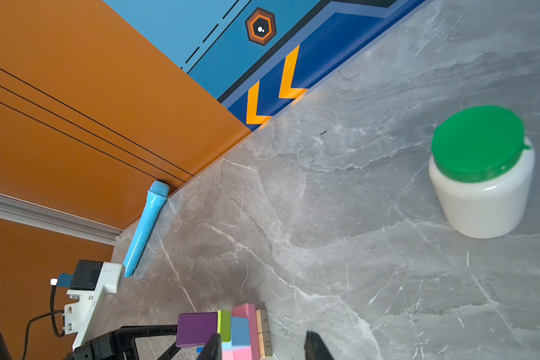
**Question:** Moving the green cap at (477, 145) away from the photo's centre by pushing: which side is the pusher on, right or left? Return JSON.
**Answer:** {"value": "left"}

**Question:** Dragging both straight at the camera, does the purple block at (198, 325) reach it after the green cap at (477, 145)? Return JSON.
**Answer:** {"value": "yes"}

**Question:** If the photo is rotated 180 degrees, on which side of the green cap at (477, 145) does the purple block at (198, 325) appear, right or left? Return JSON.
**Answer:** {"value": "right"}

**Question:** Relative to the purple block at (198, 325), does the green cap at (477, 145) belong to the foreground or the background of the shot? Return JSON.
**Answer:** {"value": "the foreground"}

